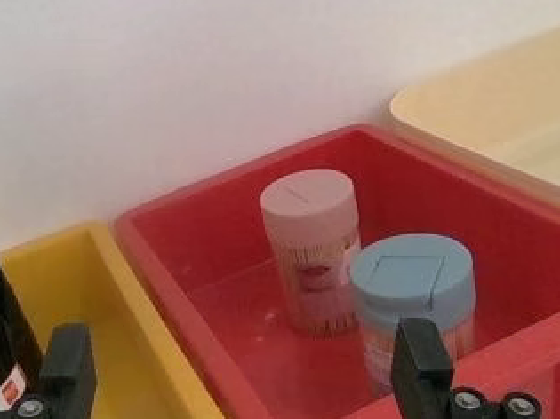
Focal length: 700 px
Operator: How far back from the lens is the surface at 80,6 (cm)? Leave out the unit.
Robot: 38.2
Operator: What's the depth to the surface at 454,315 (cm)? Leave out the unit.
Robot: 28.6
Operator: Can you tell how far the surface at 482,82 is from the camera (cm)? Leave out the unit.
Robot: 53.8
